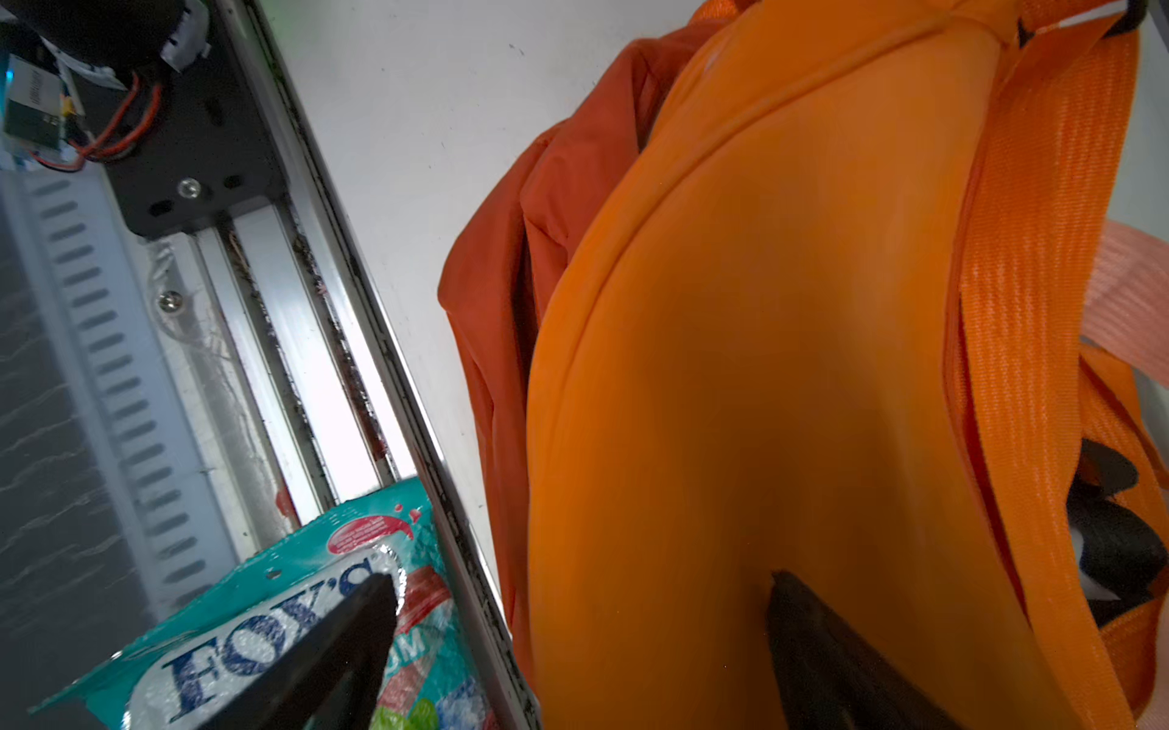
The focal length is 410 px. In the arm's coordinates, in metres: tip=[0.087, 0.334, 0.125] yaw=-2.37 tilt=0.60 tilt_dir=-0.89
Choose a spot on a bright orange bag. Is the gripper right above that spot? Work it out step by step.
Bright orange bag: at (891, 153)
Where the gripper would land: (568, 498)
Error right in the image ≈ 0.085 m
Error up in the image ≈ 0.107 m
Image right, in the arm's axes = (cos(yaw), sin(yaw)) = (cos(-2.37), sin(-2.37)) = (-0.717, -0.697)
Image up, in the arm's axes = (-sin(yaw), cos(yaw)) = (0.697, -0.717)
Move = error right * image right + error up * image up = 0.085 * (-0.717, -0.697) + 0.107 * (0.697, -0.717) = (0.014, -0.136) m
Goal = tip + move = (0.087, 0.334) + (0.014, -0.136) = (0.101, 0.198) m
Length of the move = sqrt(0.014^2 + (-0.136)^2) = 0.137 m
Lined up (within 0.02 m)? 0.137 >= 0.02, so no
